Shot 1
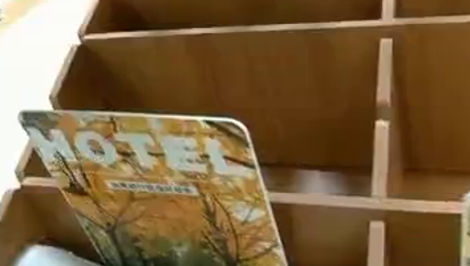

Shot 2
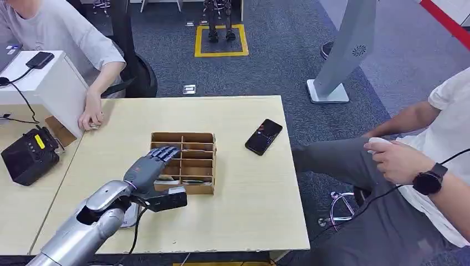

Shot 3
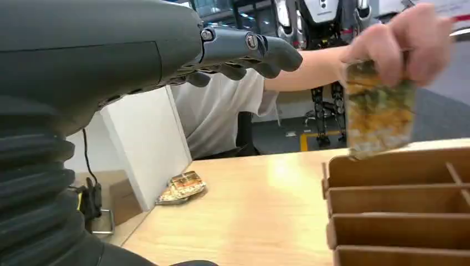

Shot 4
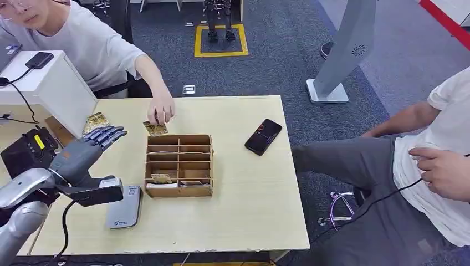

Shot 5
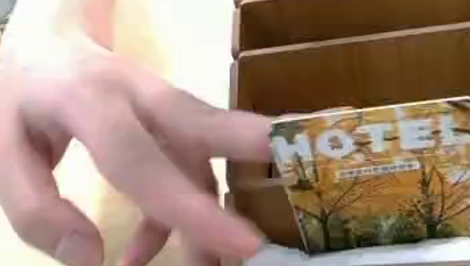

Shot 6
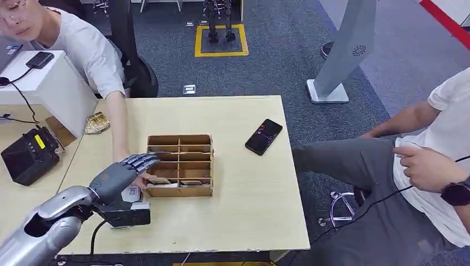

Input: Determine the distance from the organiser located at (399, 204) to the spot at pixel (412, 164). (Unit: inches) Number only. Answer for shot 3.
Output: 1.6
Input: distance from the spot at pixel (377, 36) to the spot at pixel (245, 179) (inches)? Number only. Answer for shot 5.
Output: 2.7
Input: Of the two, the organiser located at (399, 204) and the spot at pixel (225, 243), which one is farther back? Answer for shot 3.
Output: spot at pixel (225, 243)
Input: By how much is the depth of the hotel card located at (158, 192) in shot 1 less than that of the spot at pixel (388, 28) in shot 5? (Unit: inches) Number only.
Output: 3.3
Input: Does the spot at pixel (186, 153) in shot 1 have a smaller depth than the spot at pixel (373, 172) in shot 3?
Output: Yes
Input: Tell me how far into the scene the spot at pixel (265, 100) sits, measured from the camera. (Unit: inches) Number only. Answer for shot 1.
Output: 6.8
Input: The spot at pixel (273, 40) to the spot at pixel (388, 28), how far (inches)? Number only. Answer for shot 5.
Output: 1.7
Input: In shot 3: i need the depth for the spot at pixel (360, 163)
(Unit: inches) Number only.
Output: 8.9
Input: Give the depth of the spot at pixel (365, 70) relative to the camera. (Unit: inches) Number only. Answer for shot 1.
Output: 6.1
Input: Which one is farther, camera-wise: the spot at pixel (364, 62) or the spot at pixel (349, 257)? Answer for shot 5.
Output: spot at pixel (364, 62)
